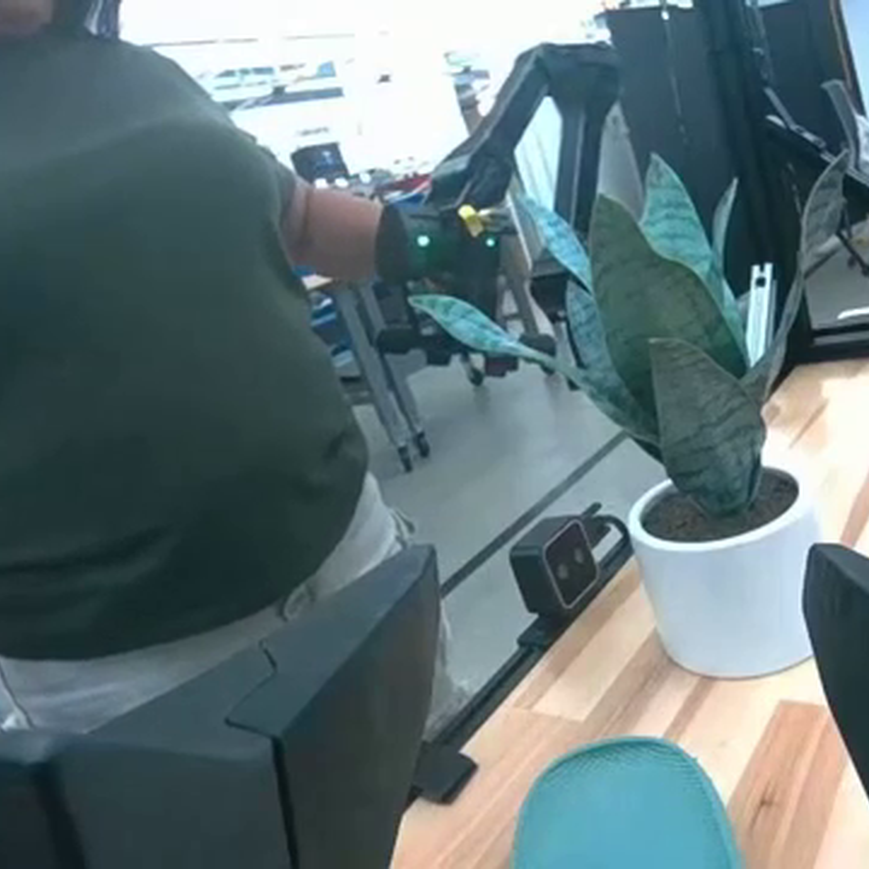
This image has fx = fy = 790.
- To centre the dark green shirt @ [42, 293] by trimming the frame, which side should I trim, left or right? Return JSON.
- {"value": "right"}
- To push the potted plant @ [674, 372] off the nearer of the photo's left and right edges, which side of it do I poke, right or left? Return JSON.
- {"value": "left"}
